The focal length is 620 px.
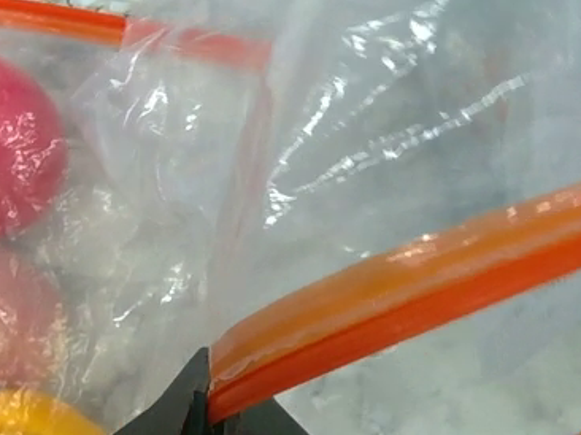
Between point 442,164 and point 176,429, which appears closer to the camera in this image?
point 176,429

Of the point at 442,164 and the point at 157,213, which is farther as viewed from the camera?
the point at 442,164

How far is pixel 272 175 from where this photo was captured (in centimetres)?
34.3

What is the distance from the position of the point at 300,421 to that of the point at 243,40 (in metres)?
0.214

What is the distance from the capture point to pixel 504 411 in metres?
0.376

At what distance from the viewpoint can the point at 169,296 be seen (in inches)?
12.61

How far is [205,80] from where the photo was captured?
345 millimetres

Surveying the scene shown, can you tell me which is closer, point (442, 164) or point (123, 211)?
point (123, 211)

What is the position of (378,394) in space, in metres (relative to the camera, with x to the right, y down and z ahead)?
(0.050, 0.101, 0.351)

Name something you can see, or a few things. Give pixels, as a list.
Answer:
- orange-red zipper (484, 253)

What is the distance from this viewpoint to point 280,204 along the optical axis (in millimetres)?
339

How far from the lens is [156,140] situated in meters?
0.327

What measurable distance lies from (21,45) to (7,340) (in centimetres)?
15.4

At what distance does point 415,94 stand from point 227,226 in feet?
0.456

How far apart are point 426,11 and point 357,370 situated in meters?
0.213

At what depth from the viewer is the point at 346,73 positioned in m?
0.373

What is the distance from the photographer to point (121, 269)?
31.3cm

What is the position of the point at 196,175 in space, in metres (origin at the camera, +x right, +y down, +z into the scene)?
(-0.050, -0.022, 0.332)
